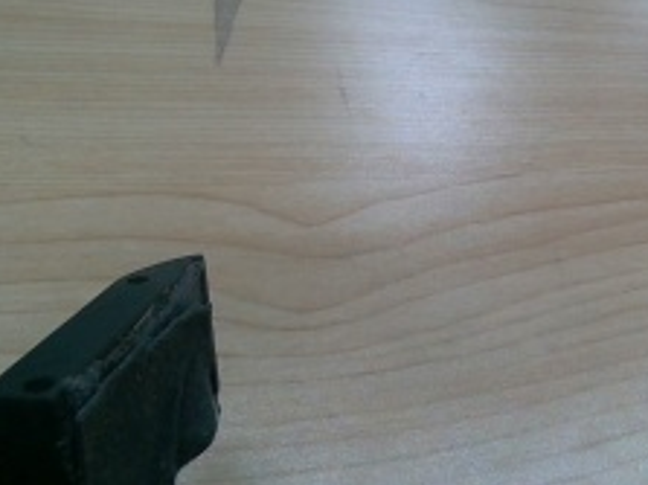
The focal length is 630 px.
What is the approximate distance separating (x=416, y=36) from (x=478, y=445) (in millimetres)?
141

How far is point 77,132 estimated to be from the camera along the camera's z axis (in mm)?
170

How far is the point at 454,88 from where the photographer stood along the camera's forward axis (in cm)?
19.1

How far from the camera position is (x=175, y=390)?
8.3 centimetres

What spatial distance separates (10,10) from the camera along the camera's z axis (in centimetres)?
20.4

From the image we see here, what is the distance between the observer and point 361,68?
19.4 centimetres

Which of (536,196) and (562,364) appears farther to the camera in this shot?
(536,196)

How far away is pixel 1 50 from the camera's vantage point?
191mm

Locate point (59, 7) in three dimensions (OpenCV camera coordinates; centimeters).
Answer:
(-7.8, -7.0, 20.7)

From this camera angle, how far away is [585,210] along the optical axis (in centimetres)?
15.8

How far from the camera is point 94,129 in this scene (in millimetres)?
171

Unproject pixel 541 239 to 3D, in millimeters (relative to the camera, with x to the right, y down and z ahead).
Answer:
(54, -1, 151)

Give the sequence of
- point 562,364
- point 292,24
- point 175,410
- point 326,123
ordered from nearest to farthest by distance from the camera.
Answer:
point 175,410
point 562,364
point 326,123
point 292,24

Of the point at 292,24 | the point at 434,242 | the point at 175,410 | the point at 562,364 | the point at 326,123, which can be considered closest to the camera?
the point at 175,410

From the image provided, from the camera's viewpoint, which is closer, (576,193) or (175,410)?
(175,410)

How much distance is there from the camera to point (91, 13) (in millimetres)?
206

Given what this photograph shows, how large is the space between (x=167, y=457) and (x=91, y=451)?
17 mm

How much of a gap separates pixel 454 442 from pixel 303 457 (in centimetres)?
2.8

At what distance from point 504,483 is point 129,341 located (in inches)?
2.90

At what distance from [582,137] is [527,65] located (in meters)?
0.04

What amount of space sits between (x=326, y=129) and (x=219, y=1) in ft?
0.23

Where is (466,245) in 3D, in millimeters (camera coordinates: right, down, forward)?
(34, 1, 149)

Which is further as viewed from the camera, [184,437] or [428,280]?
[428,280]
